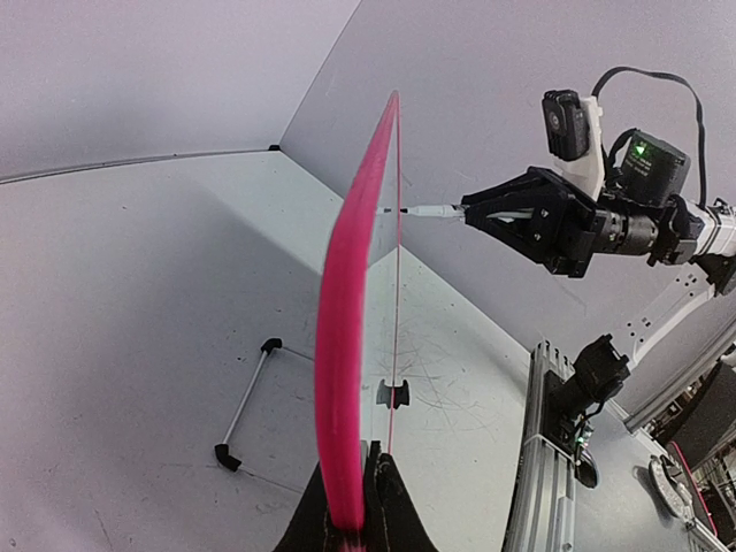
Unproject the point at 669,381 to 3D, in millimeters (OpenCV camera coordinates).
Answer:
(682, 245, 644)

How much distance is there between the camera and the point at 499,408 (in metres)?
0.538

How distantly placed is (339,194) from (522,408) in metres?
0.585

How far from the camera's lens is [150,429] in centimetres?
26.4

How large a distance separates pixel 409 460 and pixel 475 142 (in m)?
0.591

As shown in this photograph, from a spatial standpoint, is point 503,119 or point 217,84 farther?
point 503,119

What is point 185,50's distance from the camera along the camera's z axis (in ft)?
1.640

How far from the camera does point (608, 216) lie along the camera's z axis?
0.286m

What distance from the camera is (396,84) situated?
2.471ft

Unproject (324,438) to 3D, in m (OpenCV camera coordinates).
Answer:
(-0.005, 0.028, 0.060)

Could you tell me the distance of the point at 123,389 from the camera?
0.903 ft

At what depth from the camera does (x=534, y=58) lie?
62.0 cm

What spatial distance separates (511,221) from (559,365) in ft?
1.770

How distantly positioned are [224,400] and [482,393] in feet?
1.251

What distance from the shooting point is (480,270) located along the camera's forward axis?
774 mm

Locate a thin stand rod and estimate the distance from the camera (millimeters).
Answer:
[243, 405], 332 millimeters

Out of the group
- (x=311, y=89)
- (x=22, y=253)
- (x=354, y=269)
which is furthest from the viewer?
(x=311, y=89)

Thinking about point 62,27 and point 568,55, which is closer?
point 62,27
